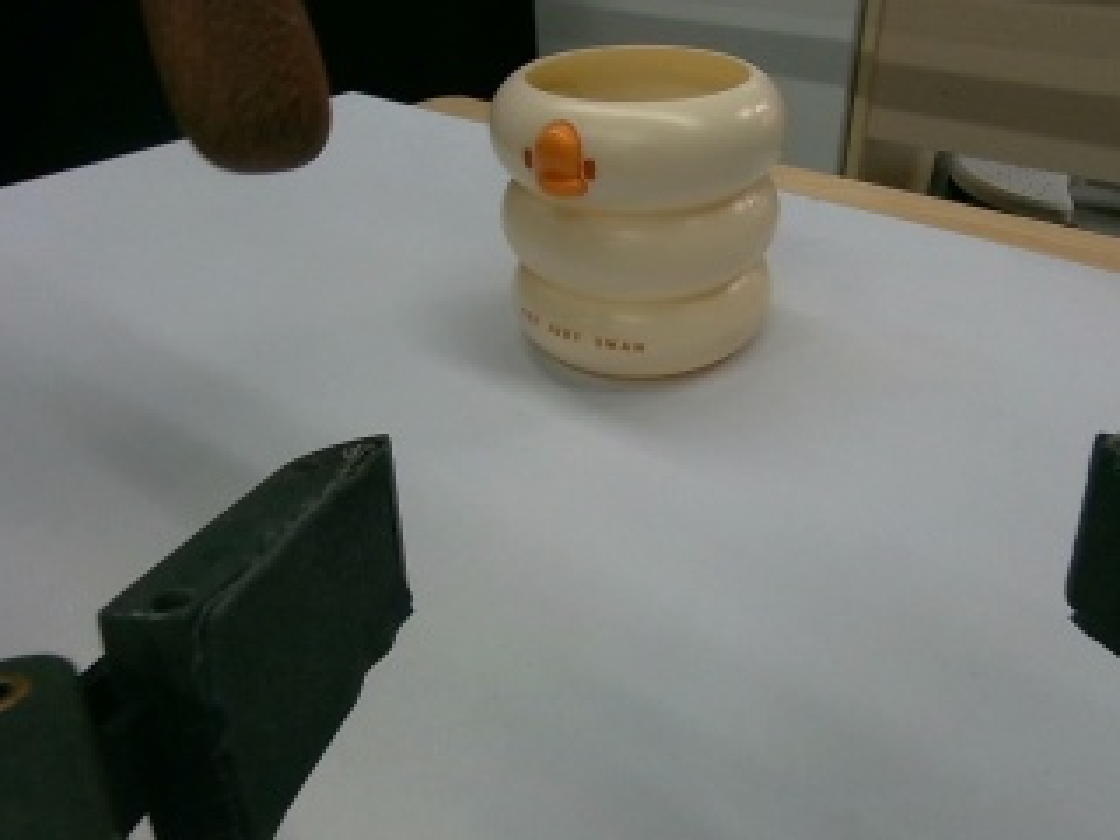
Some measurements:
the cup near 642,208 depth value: 24.3 cm.
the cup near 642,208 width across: 9.7 cm.
